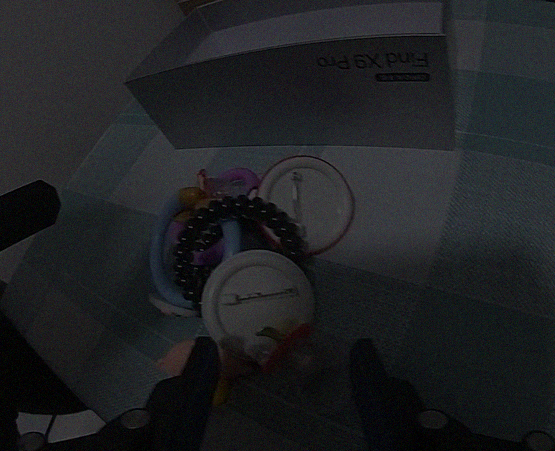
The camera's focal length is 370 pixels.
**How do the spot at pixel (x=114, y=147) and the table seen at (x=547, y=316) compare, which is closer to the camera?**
The table seen at (x=547, y=316) is nearer the lens.

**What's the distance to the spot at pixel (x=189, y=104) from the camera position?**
Its depth is about 20.4 centimeters.

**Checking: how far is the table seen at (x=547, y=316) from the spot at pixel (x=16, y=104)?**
About 107.5 centimeters.

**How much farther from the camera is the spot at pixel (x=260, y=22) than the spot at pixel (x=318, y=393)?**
Approximately 11.9 centimeters.

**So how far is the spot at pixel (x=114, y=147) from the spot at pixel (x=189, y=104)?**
Estimated: 12.3 centimeters.

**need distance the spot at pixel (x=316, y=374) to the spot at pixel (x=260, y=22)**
That's roughly 23.5 centimeters.

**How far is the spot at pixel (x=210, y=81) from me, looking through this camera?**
It's roughly 18.2 centimeters from the lens.

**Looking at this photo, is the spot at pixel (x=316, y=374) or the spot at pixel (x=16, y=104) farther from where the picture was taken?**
The spot at pixel (x=16, y=104), by depth.

